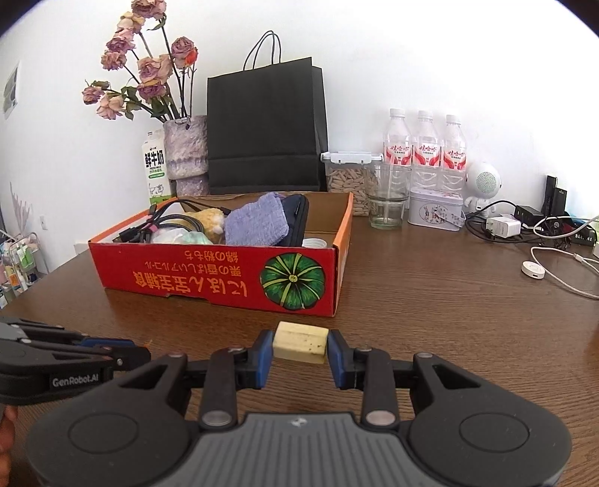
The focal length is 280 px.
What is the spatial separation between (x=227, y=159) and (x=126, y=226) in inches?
11.13

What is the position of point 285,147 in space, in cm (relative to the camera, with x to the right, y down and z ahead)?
(-3.0, -24.2, 51.1)

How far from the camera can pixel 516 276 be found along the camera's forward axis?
0.991 feet

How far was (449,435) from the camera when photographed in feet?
0.149

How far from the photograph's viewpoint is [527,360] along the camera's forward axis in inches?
6.92

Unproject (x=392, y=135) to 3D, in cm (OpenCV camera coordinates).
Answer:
(18.8, -27.6, 50.1)

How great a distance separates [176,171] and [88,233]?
762mm

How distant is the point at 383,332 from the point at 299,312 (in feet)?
0.264

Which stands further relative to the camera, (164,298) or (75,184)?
(75,184)

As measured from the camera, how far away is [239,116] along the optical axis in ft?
1.671

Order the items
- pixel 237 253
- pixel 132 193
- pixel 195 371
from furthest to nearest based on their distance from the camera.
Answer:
pixel 132 193 > pixel 237 253 > pixel 195 371

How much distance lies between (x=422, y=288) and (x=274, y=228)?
0.580 feet

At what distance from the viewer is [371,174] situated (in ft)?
1.615

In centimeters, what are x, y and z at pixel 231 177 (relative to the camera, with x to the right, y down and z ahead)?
(-15.0, -20.2, 57.2)

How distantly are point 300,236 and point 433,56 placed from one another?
0.540m

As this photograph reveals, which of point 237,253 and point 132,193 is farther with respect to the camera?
point 132,193

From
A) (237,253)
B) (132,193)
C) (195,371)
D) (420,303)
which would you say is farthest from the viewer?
(132,193)

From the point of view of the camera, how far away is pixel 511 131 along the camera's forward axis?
0.443 m

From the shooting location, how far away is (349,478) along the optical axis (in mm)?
38

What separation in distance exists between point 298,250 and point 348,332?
84 millimetres

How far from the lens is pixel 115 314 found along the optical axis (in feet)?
0.883

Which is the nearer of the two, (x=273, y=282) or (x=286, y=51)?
(x=273, y=282)

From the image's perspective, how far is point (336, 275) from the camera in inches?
9.36
